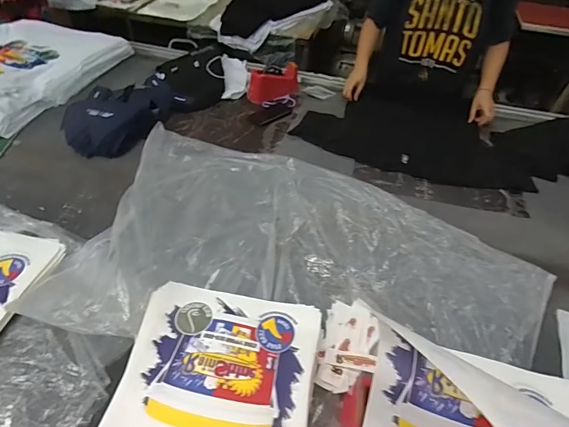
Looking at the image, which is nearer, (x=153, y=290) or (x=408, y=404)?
(x=408, y=404)

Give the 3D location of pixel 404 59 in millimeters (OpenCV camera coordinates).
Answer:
(481, -618, 1547)

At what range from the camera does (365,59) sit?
4.977 feet

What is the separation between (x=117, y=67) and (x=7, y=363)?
120.3 cm

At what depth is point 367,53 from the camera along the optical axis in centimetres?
152.1

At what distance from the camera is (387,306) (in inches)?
33.53

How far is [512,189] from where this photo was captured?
4.106 feet

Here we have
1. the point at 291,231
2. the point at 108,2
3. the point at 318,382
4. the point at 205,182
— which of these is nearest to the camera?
the point at 318,382

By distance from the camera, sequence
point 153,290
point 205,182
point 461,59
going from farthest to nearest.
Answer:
point 461,59
point 205,182
point 153,290

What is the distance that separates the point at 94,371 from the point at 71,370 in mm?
51

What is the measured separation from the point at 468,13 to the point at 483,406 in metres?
1.42

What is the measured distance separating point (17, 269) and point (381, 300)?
2.671 ft

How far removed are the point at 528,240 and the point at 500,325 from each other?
0.35 metres

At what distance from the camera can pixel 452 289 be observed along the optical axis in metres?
0.90

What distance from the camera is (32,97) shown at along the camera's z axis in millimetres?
1274

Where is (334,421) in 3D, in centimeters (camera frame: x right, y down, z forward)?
(8.8, 36.6, 67.8)

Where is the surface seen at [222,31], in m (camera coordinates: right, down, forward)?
(-0.364, -1.064, 2.243)

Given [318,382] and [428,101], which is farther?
[428,101]

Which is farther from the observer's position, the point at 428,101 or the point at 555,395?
the point at 428,101

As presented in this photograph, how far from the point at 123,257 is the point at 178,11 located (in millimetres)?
1994

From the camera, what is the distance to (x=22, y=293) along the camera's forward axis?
0.81 metres

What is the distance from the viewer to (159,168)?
3.617 ft

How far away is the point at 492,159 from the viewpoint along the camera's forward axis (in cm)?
130.8
